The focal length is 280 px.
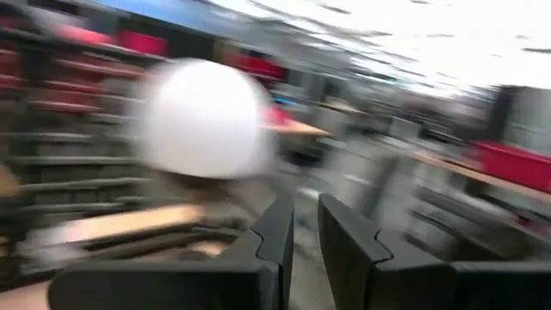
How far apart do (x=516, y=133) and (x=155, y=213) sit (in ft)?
11.656

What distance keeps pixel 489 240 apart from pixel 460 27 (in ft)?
12.408

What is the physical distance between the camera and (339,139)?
3262mm

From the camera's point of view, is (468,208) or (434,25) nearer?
(468,208)

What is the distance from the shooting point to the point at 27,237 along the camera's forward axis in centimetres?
43.8

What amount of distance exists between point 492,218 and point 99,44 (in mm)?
2911

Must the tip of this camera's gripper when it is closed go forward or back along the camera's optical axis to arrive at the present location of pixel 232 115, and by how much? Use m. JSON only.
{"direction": "forward", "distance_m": 0.261}

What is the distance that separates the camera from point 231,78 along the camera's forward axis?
0.380 m

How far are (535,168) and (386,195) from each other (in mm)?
1129

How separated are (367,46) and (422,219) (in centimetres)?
326.1

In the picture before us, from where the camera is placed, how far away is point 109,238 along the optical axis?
56.9 cm

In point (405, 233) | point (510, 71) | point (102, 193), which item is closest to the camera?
point (102, 193)

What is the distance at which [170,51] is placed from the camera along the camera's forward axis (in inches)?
142.58

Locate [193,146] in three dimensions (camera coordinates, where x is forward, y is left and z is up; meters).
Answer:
(0.359, 0.108, 0.013)

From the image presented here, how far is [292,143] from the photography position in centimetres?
333.5

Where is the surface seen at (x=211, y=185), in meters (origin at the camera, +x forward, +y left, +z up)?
(0.396, 0.094, -0.041)

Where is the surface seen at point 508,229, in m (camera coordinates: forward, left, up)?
(1.806, -1.525, -0.478)

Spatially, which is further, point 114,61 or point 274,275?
point 114,61

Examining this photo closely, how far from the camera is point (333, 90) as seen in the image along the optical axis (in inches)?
170.67

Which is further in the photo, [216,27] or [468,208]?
[216,27]

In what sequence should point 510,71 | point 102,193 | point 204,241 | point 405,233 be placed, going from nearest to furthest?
point 204,241, point 102,193, point 405,233, point 510,71

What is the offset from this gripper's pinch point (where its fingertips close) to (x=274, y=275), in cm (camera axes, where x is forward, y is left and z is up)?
(-6.2, 1.1, -0.2)

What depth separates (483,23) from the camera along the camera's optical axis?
3961 millimetres

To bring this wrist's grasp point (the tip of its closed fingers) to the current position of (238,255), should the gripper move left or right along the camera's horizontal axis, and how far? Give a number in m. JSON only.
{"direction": "left", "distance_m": 0.019}

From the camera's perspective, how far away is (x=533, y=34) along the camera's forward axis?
3.716 metres

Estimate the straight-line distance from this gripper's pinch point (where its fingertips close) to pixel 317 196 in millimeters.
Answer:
1421

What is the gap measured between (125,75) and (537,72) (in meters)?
3.960
